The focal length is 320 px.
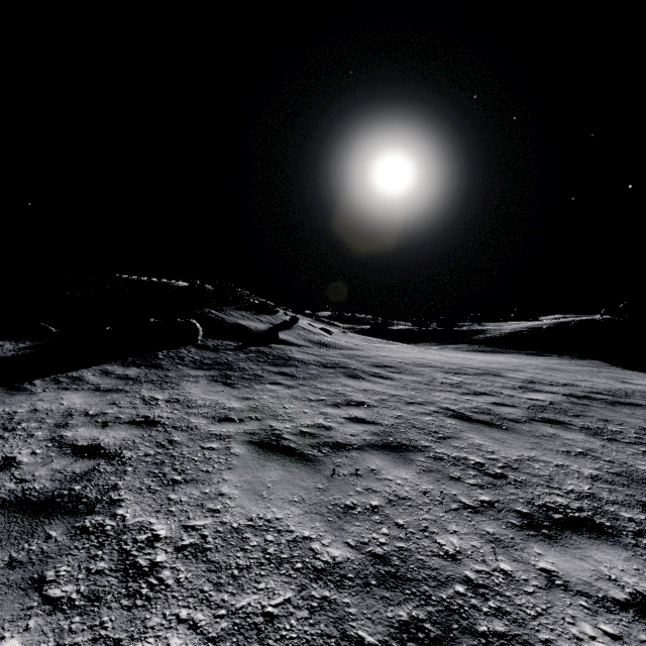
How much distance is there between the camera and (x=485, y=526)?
10.6ft

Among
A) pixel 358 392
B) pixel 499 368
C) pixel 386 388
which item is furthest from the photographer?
pixel 499 368

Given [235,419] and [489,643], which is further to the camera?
[235,419]

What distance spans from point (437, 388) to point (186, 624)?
8.43 meters

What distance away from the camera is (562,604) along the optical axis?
240 centimetres

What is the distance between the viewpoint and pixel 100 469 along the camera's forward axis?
3.75m

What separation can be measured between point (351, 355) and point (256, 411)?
29.9ft

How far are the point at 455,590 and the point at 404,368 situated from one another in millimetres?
10134

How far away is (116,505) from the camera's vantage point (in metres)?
3.15

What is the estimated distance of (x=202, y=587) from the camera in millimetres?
2322

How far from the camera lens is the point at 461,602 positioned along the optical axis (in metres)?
2.36

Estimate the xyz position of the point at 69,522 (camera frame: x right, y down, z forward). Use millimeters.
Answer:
(-2260, 1774, 2875)

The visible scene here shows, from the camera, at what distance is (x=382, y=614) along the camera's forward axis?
7.29 feet

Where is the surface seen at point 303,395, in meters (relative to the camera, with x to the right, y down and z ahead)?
(-0.46, 1.69, 7.56)

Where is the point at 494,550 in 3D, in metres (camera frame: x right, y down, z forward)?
(1.54, 2.05, 2.90)

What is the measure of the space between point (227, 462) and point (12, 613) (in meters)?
2.20

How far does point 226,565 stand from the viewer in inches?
99.7

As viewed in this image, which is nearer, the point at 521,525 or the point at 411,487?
the point at 521,525

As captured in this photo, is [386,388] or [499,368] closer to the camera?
[386,388]

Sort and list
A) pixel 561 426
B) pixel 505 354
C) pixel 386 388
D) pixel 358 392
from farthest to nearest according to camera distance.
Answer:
pixel 505 354, pixel 386 388, pixel 358 392, pixel 561 426

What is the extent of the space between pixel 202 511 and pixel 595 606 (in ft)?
10.8

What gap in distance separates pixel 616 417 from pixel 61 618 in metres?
9.93

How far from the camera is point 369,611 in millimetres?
2236
